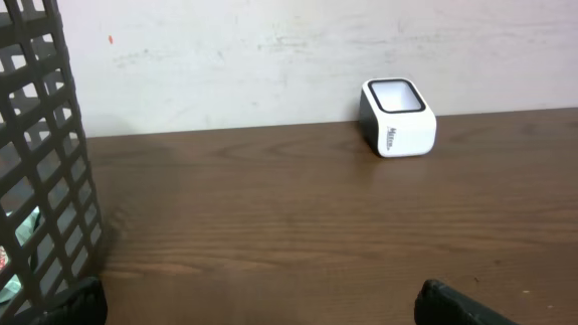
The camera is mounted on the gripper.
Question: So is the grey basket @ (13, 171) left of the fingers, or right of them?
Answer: Left

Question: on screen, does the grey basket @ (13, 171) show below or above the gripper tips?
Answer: Above

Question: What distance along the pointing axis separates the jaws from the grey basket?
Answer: Approx. 3.9 inches

